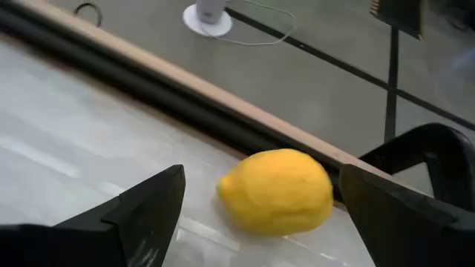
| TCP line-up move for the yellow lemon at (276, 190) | right by 9 mm, down by 19 mm |
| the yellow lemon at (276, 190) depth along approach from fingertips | 17 mm |
